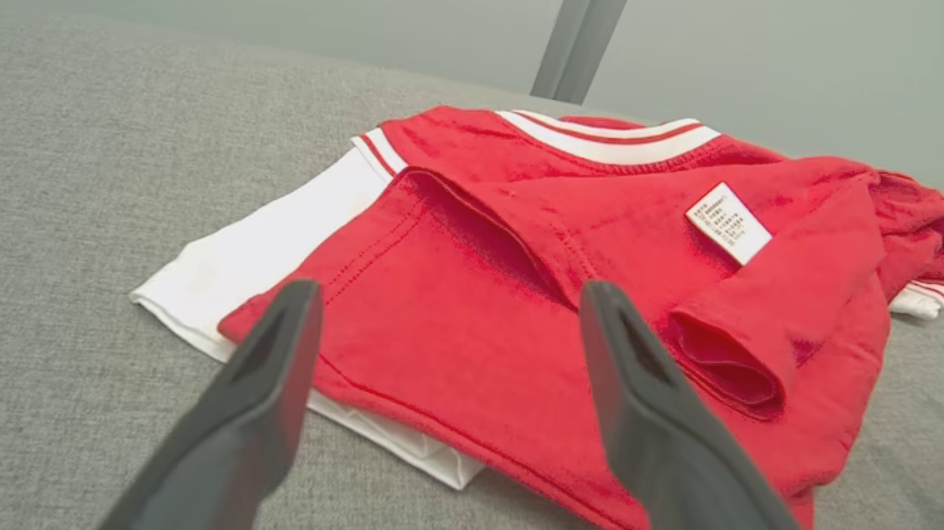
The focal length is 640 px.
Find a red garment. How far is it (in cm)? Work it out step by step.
Location: (532, 203)
Edges: (394, 178), (865, 406)
Span in the image = sqrt((865 - 394)**2 + (406 - 178)**2) = 523 px
True span ~ 19.7 cm
Depth = focal length * true span / span in the image = 640 * 19.7 / 523 = 24.1 cm
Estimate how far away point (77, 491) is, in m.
0.158
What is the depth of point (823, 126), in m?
0.838
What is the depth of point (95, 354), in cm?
18.8
